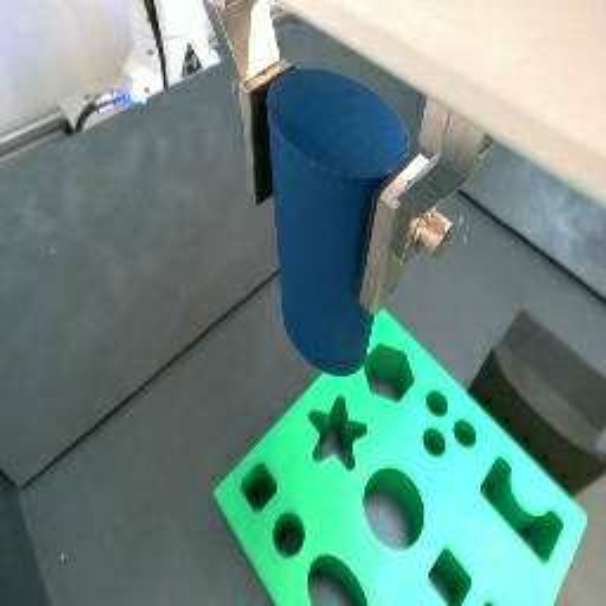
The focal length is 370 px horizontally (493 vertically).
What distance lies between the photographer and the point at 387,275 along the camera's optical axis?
13.7cm

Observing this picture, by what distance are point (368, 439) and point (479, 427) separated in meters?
0.11

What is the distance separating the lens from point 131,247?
390 mm

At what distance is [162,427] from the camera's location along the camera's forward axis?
1.311ft

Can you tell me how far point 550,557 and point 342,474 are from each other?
0.566 ft

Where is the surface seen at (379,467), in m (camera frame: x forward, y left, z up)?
(0.330, -0.075, -0.108)

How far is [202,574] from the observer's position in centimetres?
33.2

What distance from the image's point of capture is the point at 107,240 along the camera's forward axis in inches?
14.37

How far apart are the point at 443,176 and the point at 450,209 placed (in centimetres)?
51.6

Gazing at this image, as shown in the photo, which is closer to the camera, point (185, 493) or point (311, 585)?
point (311, 585)

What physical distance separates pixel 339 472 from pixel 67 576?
25.5cm

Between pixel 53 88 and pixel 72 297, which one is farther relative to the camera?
pixel 53 88

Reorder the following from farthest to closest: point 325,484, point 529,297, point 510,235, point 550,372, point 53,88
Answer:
point 53,88 → point 510,235 → point 529,297 → point 550,372 → point 325,484

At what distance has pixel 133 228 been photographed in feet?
1.27

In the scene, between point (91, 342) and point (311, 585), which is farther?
point (91, 342)

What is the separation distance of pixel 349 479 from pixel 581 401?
27.7 centimetres

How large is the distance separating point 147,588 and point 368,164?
339mm

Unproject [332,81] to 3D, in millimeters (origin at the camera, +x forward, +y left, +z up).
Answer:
(149, -15, 68)

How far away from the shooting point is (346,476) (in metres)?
0.33

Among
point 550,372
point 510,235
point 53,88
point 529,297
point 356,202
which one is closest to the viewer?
point 356,202

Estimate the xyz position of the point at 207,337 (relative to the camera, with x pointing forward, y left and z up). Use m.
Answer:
(0.457, 0.109, -0.029)

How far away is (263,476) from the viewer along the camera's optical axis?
1.126 feet

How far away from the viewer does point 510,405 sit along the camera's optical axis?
367 mm
